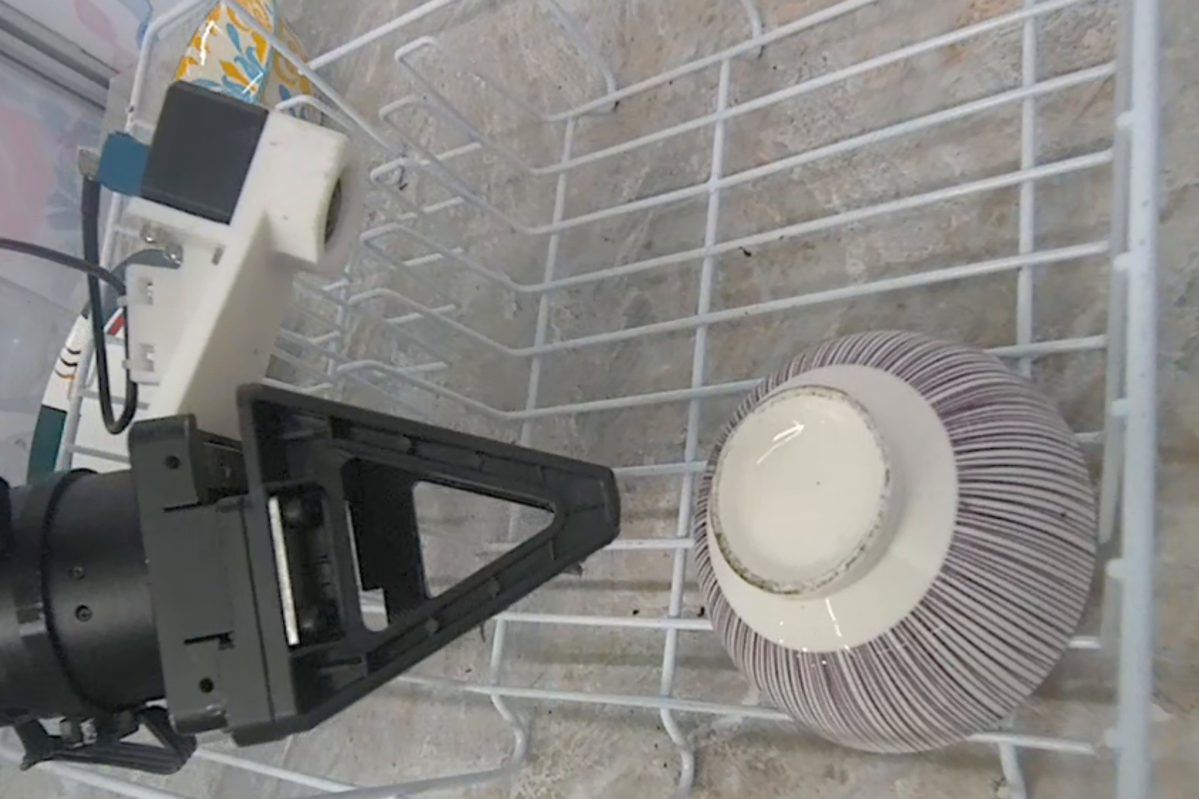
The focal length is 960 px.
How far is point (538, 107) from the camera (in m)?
0.460
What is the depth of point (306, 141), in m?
0.241
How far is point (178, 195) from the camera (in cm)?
23.6
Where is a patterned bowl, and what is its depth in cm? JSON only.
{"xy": [901, 492], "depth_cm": 22.5}
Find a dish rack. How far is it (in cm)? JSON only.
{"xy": [645, 201], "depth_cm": 39.8}
